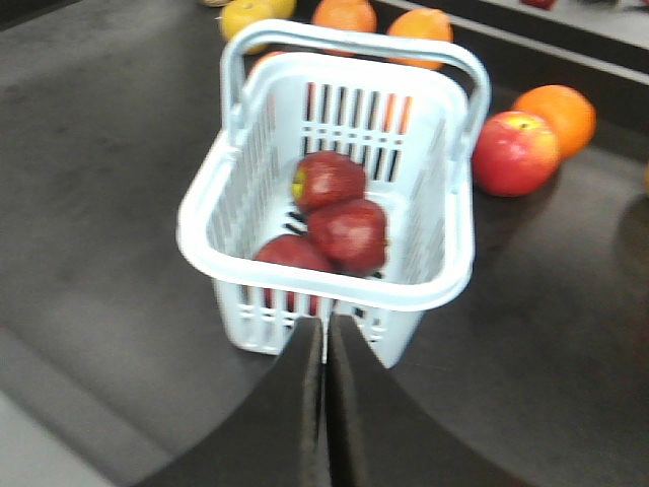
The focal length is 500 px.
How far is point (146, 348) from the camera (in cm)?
43.3
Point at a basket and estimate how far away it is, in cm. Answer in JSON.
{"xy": [407, 122], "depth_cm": 51.0}
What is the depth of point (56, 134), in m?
0.621
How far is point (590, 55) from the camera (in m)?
0.776
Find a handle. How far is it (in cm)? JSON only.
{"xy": [265, 30], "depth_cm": 34.1}
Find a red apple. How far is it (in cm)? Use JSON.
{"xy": [517, 156], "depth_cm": 53.8}
